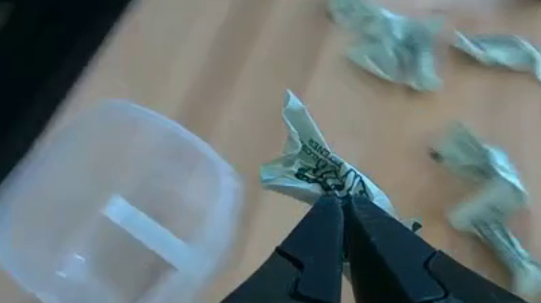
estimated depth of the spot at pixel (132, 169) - 24.8 cm
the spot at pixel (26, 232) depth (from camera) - 24.2 cm
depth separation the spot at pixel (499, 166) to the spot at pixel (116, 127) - 6.0 cm
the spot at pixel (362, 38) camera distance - 27.1 cm
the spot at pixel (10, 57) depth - 52.1 cm
